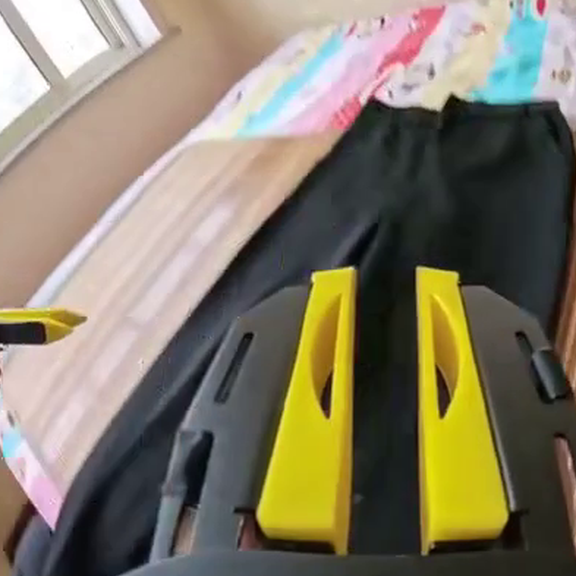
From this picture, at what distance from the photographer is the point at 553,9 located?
2.633 ft

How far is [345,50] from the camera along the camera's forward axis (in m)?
1.17

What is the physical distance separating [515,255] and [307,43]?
4.265 feet

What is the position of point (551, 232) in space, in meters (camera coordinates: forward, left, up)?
(0.424, -0.317, 0.069)

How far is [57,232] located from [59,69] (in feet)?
2.17

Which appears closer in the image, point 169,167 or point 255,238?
point 255,238

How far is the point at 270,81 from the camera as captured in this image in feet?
4.14

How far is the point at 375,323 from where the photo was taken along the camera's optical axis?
0.47 metres

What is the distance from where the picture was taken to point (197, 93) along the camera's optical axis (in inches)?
66.30

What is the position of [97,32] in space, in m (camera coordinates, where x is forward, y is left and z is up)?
(1.539, 0.892, 1.090)

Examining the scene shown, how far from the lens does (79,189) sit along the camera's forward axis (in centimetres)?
146.0

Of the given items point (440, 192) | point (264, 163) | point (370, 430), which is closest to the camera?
point (370, 430)

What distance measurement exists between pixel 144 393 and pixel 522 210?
60.0 centimetres

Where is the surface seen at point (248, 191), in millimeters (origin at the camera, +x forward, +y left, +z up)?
(844, 86, 199)

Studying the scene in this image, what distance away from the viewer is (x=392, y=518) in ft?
1.08

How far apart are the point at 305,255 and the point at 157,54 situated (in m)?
1.42

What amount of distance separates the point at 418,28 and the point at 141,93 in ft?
3.58

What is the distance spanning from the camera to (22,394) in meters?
0.79

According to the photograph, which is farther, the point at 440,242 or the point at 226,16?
the point at 226,16

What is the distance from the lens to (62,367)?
0.78 m

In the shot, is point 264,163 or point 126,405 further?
point 264,163

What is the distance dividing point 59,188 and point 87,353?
927 mm

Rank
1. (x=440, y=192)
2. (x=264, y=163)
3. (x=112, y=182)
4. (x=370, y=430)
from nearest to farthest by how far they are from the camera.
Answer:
1. (x=370, y=430)
2. (x=440, y=192)
3. (x=264, y=163)
4. (x=112, y=182)
